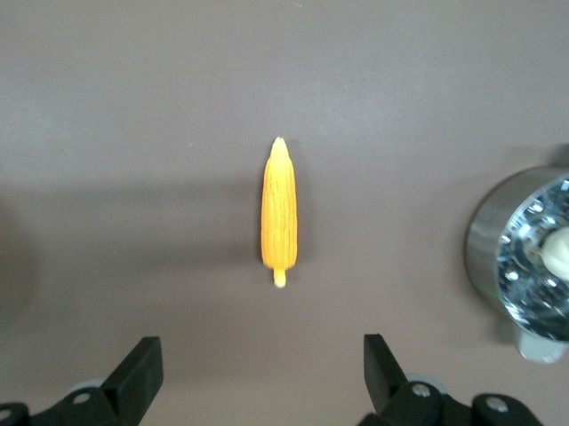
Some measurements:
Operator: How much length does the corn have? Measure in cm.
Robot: 21.0 cm
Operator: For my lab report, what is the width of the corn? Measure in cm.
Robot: 4.6 cm
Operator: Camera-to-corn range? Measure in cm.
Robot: 46.3 cm
